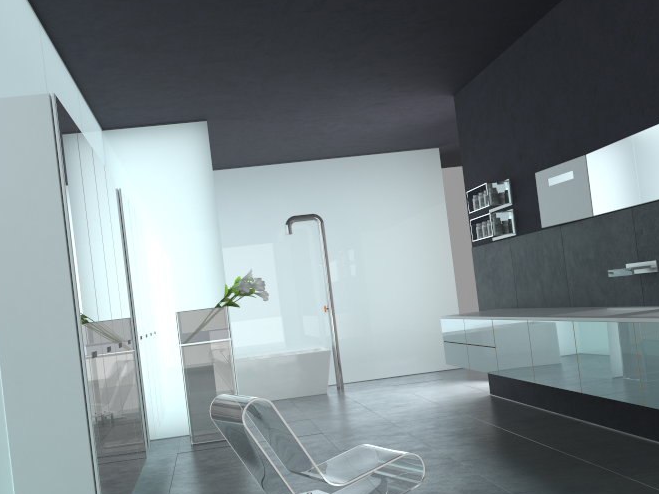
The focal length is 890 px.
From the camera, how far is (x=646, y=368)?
5.49m

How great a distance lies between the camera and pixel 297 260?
14.8 metres

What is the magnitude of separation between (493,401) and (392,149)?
571 cm

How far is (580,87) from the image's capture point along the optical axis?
25.3ft

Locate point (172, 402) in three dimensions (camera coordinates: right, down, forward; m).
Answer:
(-1.89, 1.87, 10.56)

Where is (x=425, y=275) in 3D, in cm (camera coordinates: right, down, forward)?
(162, 49, 1503)

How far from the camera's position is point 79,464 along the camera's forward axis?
416cm

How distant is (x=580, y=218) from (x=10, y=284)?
5.23m

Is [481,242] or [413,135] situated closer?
[481,242]

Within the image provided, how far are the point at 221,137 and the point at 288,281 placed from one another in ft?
11.2

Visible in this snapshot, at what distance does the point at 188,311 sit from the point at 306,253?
16.7 feet

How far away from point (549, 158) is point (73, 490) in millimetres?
5841

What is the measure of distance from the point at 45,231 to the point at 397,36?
16.3 feet

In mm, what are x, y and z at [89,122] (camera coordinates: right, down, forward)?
(-2548, -1319, 9425)

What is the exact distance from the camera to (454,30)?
8.42 m

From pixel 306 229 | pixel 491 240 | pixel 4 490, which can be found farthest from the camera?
pixel 306 229

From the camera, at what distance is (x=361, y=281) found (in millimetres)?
14877

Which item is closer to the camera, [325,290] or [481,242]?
[481,242]

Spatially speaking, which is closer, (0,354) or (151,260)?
(0,354)

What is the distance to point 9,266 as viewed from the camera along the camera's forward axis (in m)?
4.19

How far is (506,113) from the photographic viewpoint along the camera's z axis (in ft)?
31.3

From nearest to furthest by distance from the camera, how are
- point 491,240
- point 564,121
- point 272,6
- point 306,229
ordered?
1. point 272,6
2. point 564,121
3. point 491,240
4. point 306,229

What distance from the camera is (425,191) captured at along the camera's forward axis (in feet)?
49.7
